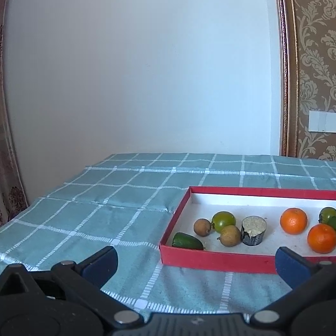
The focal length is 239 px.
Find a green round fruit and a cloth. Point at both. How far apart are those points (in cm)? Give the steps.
Green round fruit: at (223, 221), depth ≈ 34.0 cm
Cloth: at (91, 212), depth ≈ 42.9 cm
Gap in the image plane ≈ 24.2 cm
Depth gap = 42.9 − 34.0 = 8.9 cm
Straight-line distance = √(gap in the image plane² + depth gap²) = √(24.2² + 8.9²) = 25.8 cm
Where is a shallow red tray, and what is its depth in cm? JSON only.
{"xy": [219, 263], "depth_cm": 27.4}
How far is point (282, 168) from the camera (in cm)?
61.9
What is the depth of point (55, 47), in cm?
75.5
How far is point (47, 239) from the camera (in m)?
0.342
